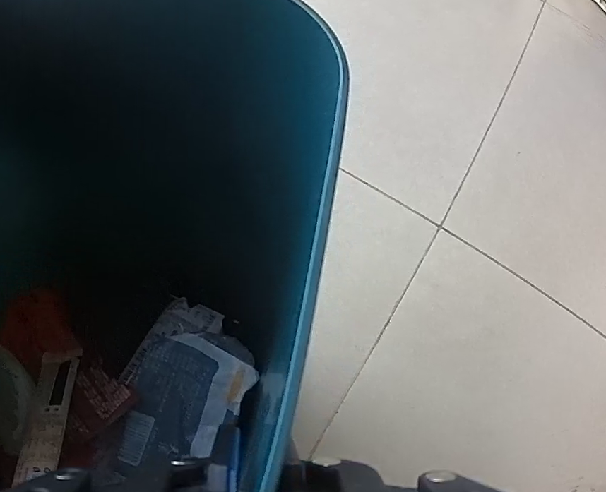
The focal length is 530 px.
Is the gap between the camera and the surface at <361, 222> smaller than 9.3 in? no
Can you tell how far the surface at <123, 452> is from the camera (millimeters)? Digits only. 293
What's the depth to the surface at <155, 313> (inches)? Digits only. 14.2
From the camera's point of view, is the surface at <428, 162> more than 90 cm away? no
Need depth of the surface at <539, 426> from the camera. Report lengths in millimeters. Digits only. 411
